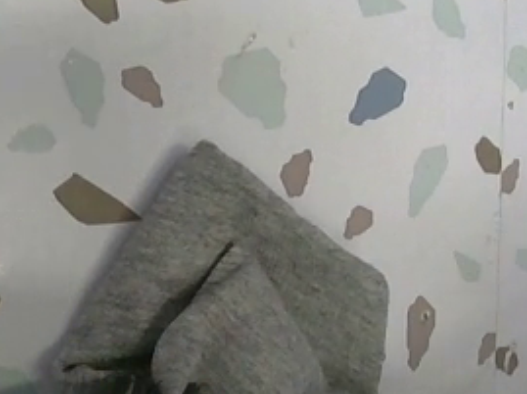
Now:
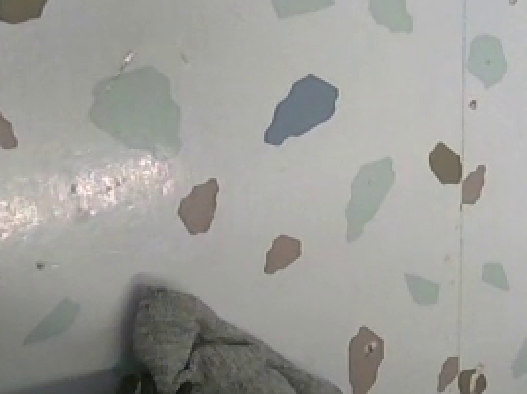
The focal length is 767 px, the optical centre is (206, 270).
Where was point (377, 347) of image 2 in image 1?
[430, 316]
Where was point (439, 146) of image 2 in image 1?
[483, 139]
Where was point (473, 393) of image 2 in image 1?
[506, 369]
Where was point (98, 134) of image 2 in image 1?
[224, 102]
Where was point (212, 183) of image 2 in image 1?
[307, 153]
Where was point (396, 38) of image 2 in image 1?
[452, 42]
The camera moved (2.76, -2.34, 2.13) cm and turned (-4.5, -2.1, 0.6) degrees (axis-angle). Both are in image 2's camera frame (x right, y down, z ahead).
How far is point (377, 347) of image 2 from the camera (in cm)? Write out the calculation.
Match in image 1: (430, 316)
Lens distortion: small
With the camera's turn undone = (430, 316) rotated by (4.5, 2.1, -0.6) degrees = (461, 253)
Disparity in y = 253 - 347 = -94 px
Pixels from centre = 253 - 270 = -17 px
Depth = (focal length × move down - pixels from centre × move ahead) / disparity = (767 × (-2.34) - (-17) × 2.13) / (-94) = (-1794.78 - (-36.21)) / (-94) = -1758.57 / (-94) = 18.7 cm
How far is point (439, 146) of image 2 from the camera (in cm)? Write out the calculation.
Match in image 1: (483, 139)
Lens distortion: small
With the camera's turn undone = (483, 139) rotated by (4.5, 2.1, -0.6) degrees = (519, 71)
Disparity in x = 519 - 439 = 80 px
Pixels from centre = 519 - 206 = 313 px
Depth = (focal length × move right - pixels from centre × move ahead) / disparity = (767 × 2.76 - 313 × 2.13) / 80 = (2116.92 - 666.69) / 80 = 1450.23 / 80 = 18.1 cm
